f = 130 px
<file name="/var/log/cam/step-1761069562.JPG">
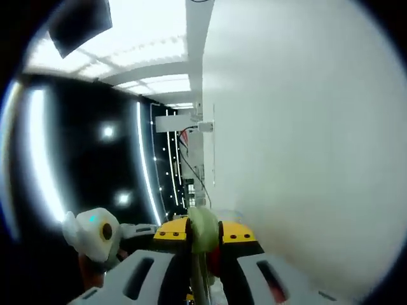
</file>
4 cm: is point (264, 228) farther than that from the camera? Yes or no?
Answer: yes
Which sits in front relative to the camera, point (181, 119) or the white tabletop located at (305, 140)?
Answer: It's the white tabletop located at (305, 140).
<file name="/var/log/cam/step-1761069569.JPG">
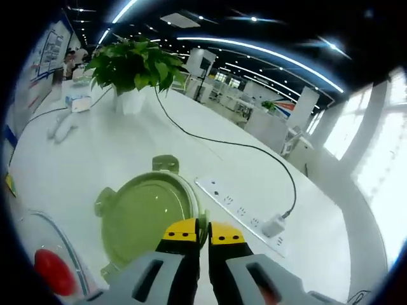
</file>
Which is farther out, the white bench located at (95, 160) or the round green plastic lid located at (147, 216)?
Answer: The white bench, by depth.
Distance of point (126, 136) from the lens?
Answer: It's roughly 34.9 cm from the lens.
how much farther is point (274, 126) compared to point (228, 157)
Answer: That's about 78.8 cm.
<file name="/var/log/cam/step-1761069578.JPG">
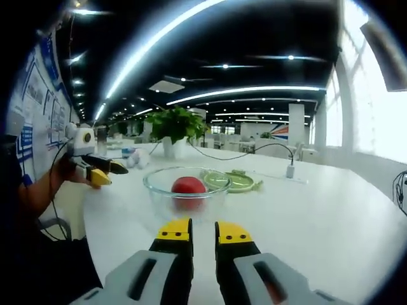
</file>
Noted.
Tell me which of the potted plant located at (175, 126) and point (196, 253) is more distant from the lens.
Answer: The potted plant located at (175, 126), I'd say.
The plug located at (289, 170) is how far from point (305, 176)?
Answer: ~12.1 cm
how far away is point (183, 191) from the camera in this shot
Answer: Depth: 23.8 cm.
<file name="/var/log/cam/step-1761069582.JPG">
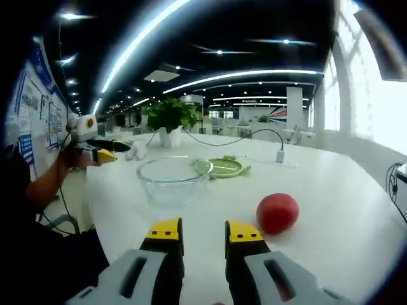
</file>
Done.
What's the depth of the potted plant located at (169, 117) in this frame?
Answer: 71.7 cm, roughly.
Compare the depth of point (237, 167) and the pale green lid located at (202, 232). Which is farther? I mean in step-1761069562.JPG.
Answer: Probably point (237, 167).
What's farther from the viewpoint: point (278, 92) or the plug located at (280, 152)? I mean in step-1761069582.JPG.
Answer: Farther: point (278, 92)
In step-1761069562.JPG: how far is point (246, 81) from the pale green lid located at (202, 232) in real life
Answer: About 16.2 cm, straight-line.
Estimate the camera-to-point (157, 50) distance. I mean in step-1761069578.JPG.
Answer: Its depth is about 227.3 cm.
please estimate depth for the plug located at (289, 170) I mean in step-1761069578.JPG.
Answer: Looks like 46.5 cm.
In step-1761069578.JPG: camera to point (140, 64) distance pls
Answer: Around 270.0 cm.
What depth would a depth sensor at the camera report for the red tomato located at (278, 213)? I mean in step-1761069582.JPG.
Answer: The red tomato located at (278, 213) sits about 15.7 cm away.
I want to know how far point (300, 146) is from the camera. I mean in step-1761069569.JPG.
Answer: I'd estimate 228.0 cm.
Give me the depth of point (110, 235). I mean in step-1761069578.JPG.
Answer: 13.4 cm, roughly.
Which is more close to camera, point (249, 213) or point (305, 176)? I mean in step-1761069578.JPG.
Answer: That's point (249, 213).
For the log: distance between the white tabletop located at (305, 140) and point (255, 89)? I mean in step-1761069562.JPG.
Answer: They're about 8.2 cm apart.
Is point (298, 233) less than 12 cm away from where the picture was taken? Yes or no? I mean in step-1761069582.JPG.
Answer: no
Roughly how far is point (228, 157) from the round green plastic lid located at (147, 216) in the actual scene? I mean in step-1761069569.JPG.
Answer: Just about 37.2 cm.
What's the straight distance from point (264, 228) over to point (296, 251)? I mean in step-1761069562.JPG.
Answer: ~5.2 cm
